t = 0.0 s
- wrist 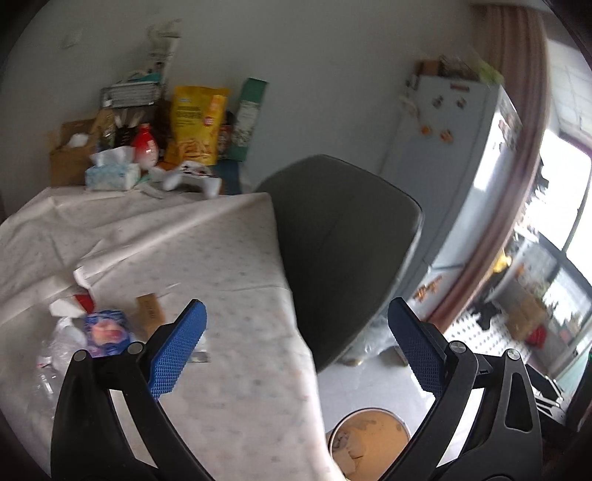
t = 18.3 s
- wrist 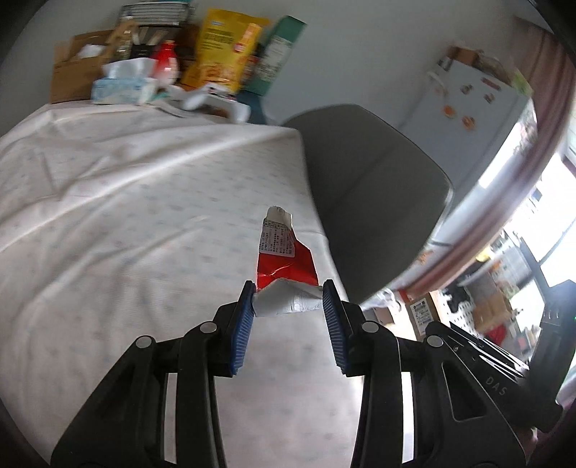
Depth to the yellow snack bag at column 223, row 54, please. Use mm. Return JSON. {"answer_mm": 481}
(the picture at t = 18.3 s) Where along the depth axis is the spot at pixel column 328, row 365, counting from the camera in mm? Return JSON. {"answer_mm": 168}
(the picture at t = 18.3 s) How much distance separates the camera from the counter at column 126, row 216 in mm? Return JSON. {"answer_mm": 179}
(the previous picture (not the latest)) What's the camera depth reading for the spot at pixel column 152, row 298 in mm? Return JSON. {"answer_mm": 208}
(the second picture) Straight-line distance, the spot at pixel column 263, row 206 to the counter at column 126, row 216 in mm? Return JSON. {"answer_mm": 167}
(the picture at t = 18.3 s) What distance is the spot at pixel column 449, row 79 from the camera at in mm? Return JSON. {"answer_mm": 652}
